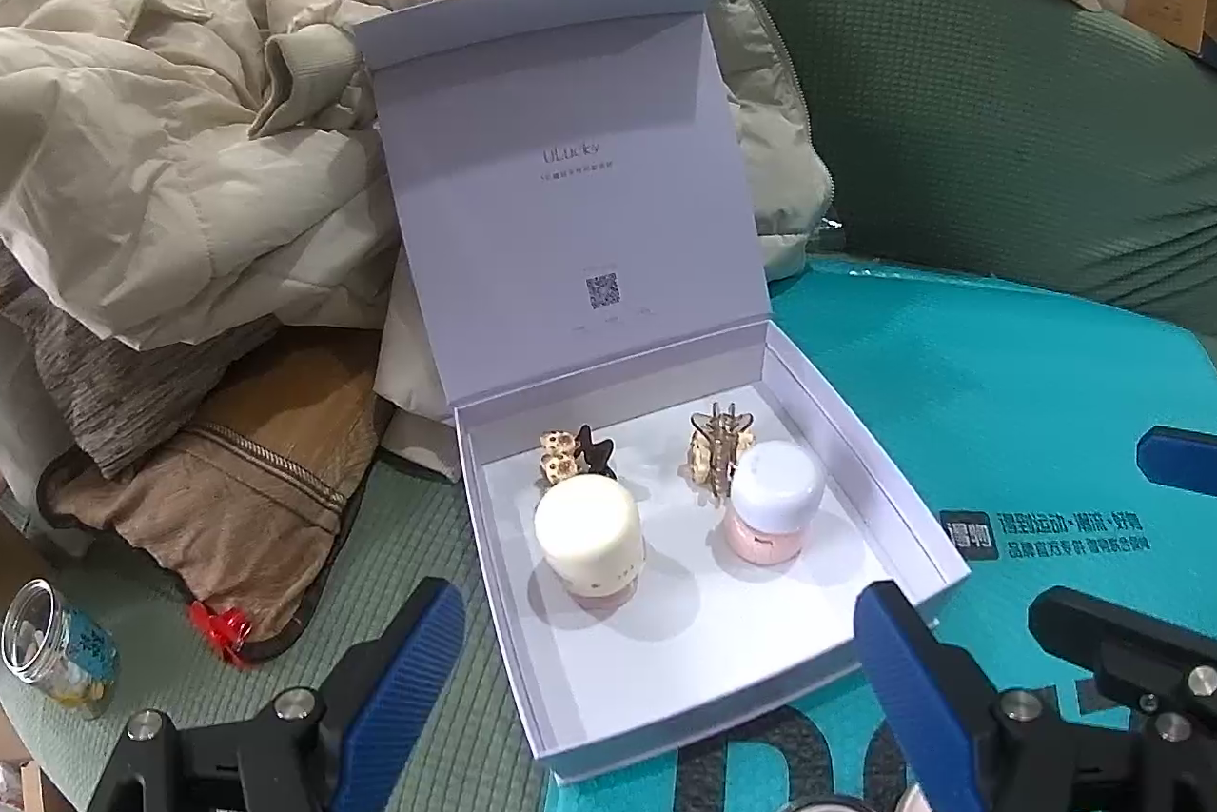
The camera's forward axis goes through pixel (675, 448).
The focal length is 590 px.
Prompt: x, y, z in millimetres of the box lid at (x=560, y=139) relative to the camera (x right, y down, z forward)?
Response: -61, -171, 321

